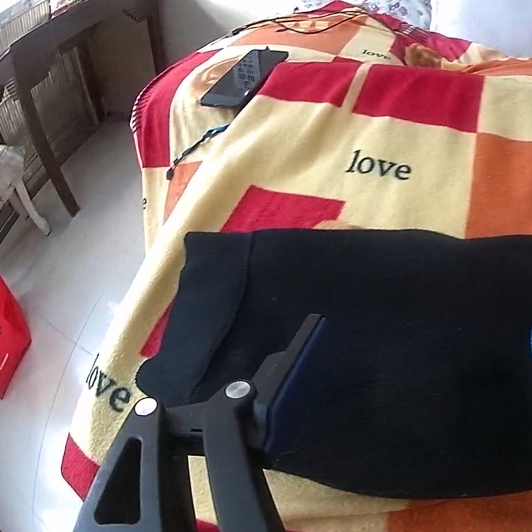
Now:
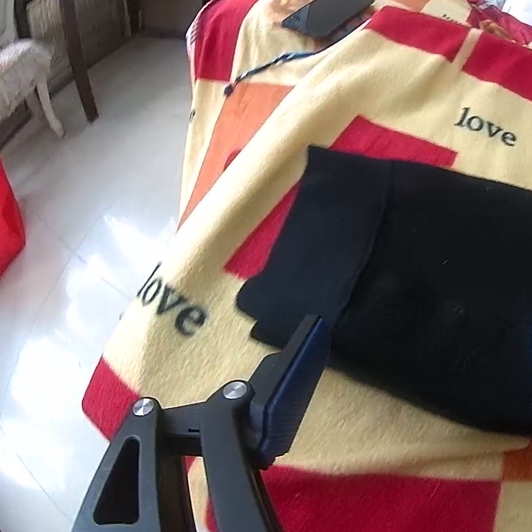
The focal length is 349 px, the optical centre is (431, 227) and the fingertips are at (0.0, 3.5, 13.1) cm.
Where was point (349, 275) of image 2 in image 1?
[205, 355]
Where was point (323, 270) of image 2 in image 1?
[191, 350]
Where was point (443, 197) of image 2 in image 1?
[301, 261]
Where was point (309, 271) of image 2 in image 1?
[182, 351]
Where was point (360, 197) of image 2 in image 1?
[225, 276]
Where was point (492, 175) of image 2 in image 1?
[378, 219]
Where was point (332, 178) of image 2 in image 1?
[205, 261]
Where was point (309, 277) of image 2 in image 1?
[181, 356]
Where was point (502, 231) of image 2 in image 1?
[362, 284]
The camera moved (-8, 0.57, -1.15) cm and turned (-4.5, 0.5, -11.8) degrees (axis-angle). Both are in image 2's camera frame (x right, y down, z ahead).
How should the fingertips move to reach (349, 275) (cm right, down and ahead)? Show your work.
In image 1: (205, 355)
Lens distortion: too large to triangulate
Depth by eye ≈ 14.7 cm
Right of the camera = (x − centre x) × depth / focal length = (349 − 431) × 14.7 / 349 = -3.5 cm
Down from the camera = (y − centre y) × depth / focal length = (275 − 227) × 14.7 / 349 = 2.0 cm
Offset = (right, down, depth) − fingertips = (-3.5, 2.0, 14.7) − (0.0, 3.5, 13.1) = (-3.5, -1.5, 1.6) cm
Is that point where the fingertips would close? no
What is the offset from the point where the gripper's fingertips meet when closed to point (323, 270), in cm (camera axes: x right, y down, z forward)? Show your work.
In image 1: (191, 350)
Lens distortion: too large to triangulate
Depth by eye ≈ 14.7 cm
Right of the camera ≈ -4.7 cm
Down from the camera ≈ 1.9 cm
Offset = (right, down, depth) − fingertips = (-4.7, 1.9, 14.7) − (0.0, 3.5, 13.1) = (-4.7, -1.6, 1.6) cm
Is that point where the fingertips would close? no
